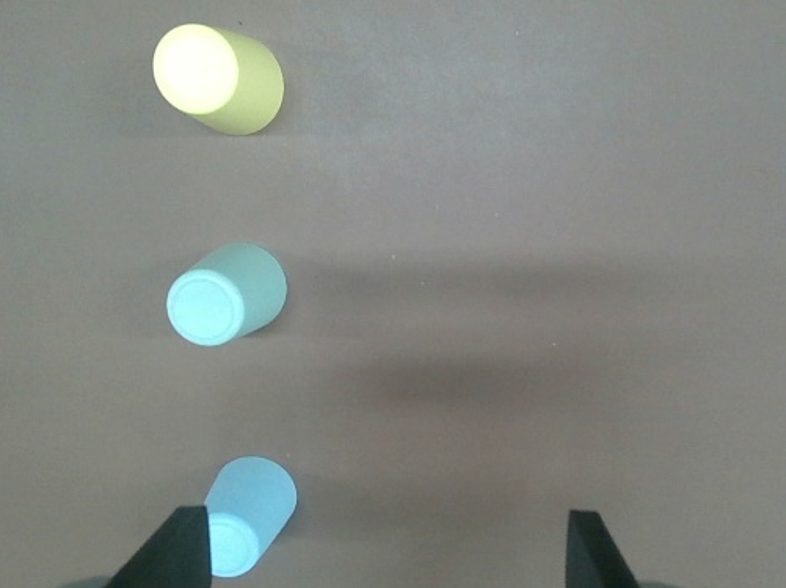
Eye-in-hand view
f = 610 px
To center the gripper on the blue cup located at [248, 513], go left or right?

left

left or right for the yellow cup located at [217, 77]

left

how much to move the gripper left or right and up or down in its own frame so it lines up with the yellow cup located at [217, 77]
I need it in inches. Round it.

left by 5 in; up by 7 in

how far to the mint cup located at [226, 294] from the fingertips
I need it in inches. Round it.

12 in

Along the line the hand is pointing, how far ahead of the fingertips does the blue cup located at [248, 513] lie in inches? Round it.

12 in

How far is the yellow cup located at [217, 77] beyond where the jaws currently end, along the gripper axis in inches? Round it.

10 in

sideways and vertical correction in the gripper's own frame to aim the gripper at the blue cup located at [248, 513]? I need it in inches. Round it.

left by 5 in; down by 6 in

